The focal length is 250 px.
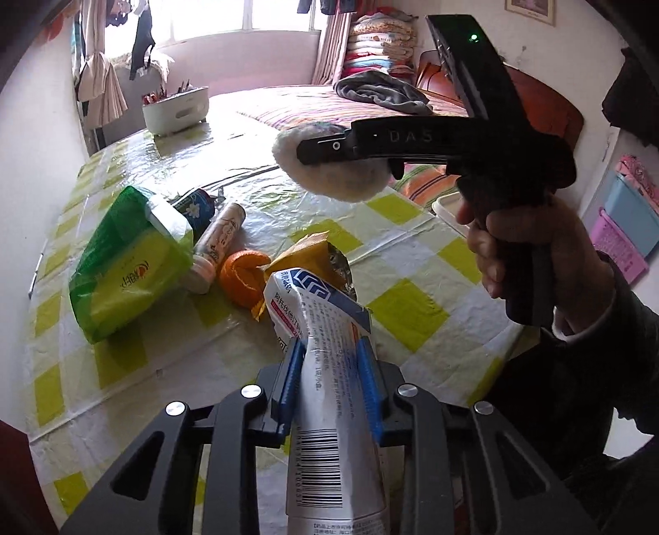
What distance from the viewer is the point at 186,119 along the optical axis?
540mm

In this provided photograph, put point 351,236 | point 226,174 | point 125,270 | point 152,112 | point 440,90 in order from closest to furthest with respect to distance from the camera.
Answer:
point 125,270
point 351,236
point 226,174
point 152,112
point 440,90

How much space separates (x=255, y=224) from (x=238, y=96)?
1.186m

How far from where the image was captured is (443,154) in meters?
0.100

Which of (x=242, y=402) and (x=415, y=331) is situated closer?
(x=242, y=402)

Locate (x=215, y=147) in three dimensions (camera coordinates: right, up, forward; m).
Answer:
(-0.240, 0.279, 0.440)

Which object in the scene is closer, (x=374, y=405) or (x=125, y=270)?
(x=374, y=405)

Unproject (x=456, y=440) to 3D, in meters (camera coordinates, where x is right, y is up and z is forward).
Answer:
(0.040, -0.051, 0.061)

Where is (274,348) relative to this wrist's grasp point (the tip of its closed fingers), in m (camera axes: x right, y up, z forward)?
(-0.039, -0.014, 0.043)

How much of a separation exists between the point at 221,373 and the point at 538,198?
224 millimetres

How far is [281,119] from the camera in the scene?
2.038ft

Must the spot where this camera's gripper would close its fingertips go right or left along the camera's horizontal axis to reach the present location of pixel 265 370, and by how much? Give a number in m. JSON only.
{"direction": "left", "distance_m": 0.025}

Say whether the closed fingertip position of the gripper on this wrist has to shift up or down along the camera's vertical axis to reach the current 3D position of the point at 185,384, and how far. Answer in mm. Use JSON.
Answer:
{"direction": "down", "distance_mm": 39}

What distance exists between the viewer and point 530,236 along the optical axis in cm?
11.1

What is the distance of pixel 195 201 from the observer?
229mm

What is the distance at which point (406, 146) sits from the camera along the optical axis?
0.104 m

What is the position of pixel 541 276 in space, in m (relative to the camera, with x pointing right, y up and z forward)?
(0.138, 0.002, 0.122)

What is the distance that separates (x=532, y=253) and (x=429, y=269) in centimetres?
12.1

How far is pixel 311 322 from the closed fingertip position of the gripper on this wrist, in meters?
0.024

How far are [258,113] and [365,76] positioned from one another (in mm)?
564

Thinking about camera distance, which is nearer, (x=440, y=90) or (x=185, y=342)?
(x=185, y=342)

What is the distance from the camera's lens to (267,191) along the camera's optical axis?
31.4 centimetres

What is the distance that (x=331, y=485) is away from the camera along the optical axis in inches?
2.42

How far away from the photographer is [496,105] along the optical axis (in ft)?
0.266

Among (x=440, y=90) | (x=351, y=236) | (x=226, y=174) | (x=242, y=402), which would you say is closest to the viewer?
(x=242, y=402)

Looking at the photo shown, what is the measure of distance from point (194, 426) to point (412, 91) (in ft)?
4.084

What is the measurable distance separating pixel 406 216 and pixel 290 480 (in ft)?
0.965
